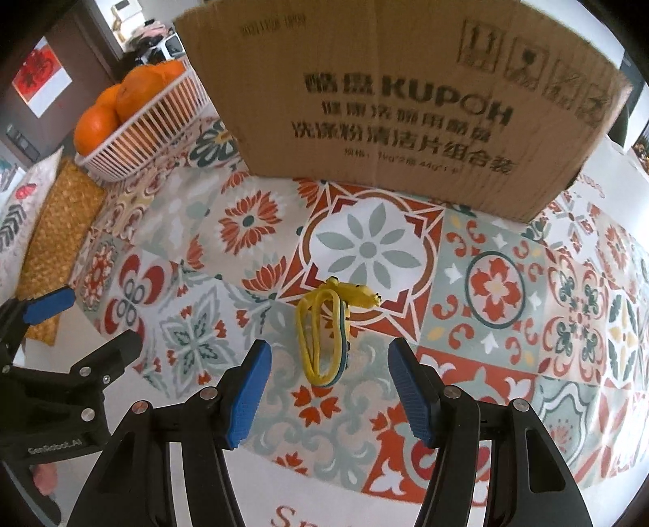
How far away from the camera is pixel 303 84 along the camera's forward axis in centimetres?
10.0

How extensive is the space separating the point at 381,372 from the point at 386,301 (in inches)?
1.66

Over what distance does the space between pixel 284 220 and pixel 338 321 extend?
0.091 m

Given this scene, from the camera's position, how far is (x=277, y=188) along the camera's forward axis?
0.187 m

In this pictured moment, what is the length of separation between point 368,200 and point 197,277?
139 mm

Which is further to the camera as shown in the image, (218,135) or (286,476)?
(218,135)

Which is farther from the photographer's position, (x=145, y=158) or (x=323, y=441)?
(x=145, y=158)

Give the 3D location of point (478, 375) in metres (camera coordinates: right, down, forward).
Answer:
(0.091, 0.058, 0.123)

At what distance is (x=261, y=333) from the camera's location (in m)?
0.151

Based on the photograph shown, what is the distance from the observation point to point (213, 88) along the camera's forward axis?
0.105 metres

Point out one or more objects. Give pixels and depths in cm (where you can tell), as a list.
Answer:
- toy (324, 336)
- box (405, 113): 10.4 cm

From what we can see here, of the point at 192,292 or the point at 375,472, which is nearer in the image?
the point at 375,472

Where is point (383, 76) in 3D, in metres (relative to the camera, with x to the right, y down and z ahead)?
(0.026, -0.094, 0.086)

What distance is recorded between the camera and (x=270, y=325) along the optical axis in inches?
5.96

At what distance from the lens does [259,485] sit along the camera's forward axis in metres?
0.117

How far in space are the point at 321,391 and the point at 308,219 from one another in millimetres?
113

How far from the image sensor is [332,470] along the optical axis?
4.60 inches

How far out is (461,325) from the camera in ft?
0.444
